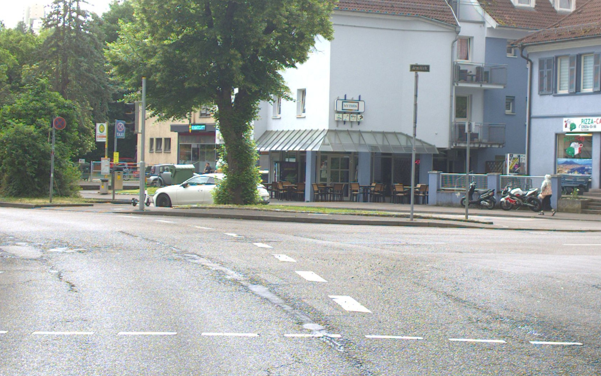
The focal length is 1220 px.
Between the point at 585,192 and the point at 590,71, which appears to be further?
the point at 590,71

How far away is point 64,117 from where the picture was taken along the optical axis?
44.6 meters

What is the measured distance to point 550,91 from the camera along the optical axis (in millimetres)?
53798

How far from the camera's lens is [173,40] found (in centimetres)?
3509

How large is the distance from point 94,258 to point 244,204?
20465 mm

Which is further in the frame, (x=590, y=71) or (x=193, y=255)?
(x=590, y=71)

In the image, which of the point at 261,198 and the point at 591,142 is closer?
the point at 261,198

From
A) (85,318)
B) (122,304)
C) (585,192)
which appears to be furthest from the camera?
(585,192)

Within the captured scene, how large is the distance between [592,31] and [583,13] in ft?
10.2

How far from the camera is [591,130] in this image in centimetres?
5119

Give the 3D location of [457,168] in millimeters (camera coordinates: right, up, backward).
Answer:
(7934, 950, -61634)

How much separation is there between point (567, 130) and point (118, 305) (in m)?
42.8

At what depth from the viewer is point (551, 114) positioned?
5392cm

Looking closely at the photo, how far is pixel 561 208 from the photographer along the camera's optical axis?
4592 cm

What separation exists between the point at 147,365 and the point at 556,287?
27.4 feet

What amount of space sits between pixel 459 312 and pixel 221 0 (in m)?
26.8

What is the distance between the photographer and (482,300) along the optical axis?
14.0 metres

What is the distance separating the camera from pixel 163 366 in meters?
8.90

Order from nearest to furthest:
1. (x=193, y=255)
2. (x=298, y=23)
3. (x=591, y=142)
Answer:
(x=193, y=255), (x=298, y=23), (x=591, y=142)

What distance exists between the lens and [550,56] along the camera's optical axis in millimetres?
54023

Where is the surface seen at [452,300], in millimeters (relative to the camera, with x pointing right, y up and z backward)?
(1747, -1278, -14009)

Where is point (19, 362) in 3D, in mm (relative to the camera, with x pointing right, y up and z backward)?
(-2071, -1276, -9031)

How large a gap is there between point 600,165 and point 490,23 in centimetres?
1192
